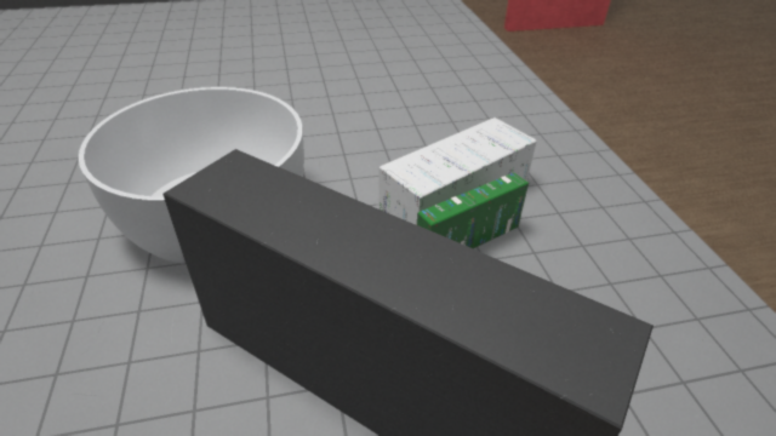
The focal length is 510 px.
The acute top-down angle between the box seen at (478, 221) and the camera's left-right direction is 33 deg.
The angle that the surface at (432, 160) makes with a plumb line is 90 deg.
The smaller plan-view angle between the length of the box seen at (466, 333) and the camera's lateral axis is 33 deg.
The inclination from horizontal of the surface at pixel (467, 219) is 90 deg.
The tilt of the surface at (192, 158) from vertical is 24 deg.
